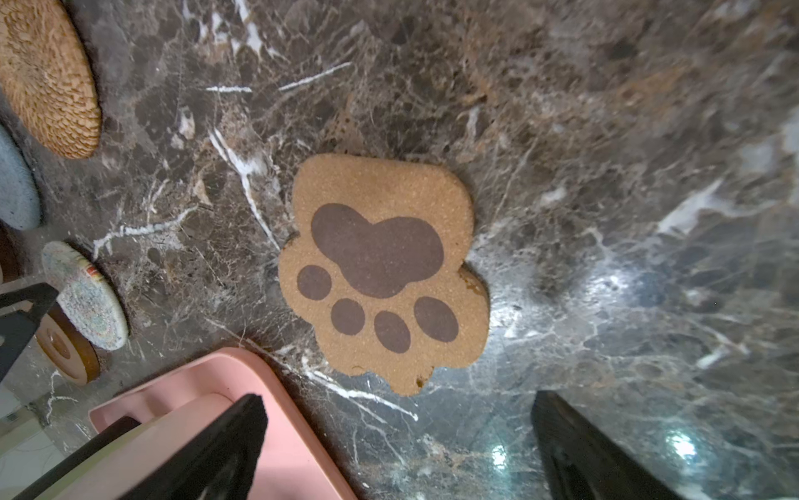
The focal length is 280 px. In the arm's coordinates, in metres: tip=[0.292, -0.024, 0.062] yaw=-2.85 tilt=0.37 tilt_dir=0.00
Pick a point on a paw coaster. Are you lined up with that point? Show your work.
Paw coaster: pixel (380, 272)
Spot straight below the gripper: (434, 324)
Offset right in the picture ≈ -0.028 m
Offset up in the picture ≈ 0.021 m
Picture right, in the arm's axes = (cos(yaw), sin(yaw)) = (cos(-2.85), sin(-2.85)) = (-0.958, -0.287)
Picture up, in the arm's axes = (-sin(yaw), cos(yaw)) = (0.287, -0.958)
Move = offset right * picture right + offset up * picture up = -0.028 * (-0.958, -0.287) + 0.021 * (0.287, -0.958) = (0.033, -0.012) m
Goal = tip + move = (0.292, -0.024) + (0.033, -0.012) = (0.325, -0.036) m
Length of the move = sqrt(0.033^2 + (-0.012)^2) = 0.035 m
Lined up (within 0.02 m)? 0.035 >= 0.02, so no
